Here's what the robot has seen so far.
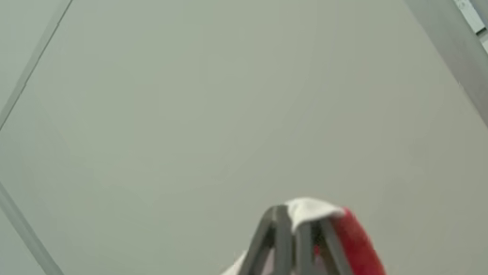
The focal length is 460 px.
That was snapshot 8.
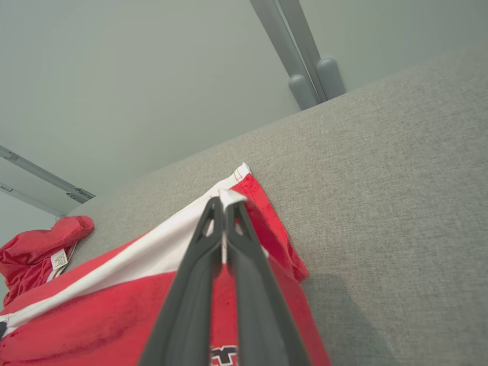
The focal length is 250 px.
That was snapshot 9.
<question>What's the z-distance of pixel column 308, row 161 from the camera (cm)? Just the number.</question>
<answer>26.1</answer>
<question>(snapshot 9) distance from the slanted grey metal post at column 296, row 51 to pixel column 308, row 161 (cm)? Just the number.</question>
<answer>38.2</answer>
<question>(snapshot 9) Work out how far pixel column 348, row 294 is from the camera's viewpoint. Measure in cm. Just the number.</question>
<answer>17.6</answer>
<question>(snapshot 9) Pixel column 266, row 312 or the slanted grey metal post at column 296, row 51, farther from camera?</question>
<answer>slanted grey metal post at column 296, row 51</answer>
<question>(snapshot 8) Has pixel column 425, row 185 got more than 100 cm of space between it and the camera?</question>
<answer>No</answer>
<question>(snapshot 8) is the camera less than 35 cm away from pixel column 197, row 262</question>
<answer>No</answer>
